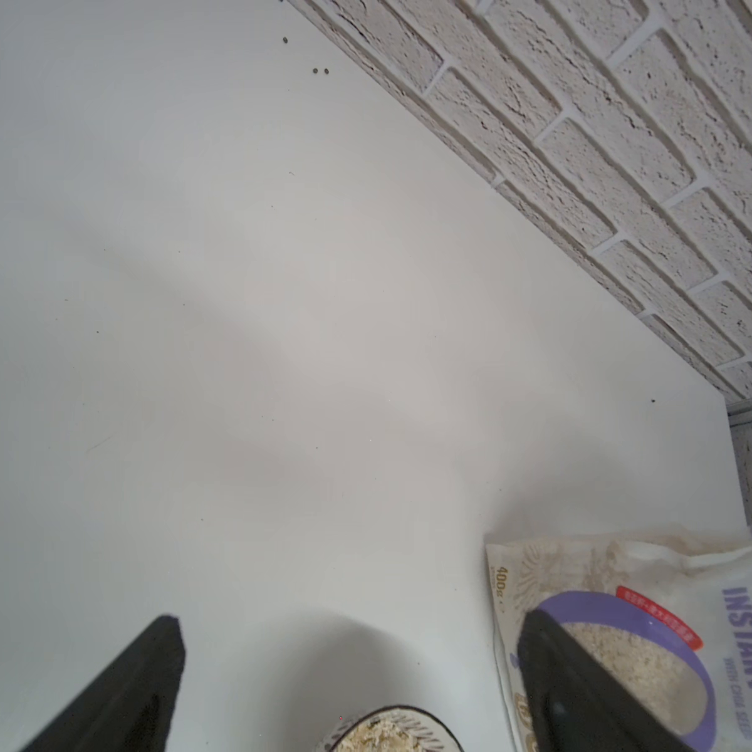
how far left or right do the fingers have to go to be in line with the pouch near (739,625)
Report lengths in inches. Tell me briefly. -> 8.1 in right.
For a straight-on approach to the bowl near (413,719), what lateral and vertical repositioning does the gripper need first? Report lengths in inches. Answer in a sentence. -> That's 1.2 in right and 6.4 in down.
